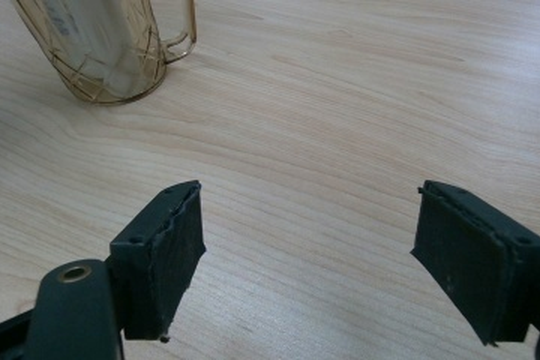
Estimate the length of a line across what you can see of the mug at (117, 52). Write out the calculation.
True size ≈ 9.9 cm
Edges: (42, 52), (189, 52)
Apparent size = 189 − 42 = 147 px
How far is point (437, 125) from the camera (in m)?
0.21
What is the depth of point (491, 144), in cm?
20.1
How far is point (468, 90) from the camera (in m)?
0.23
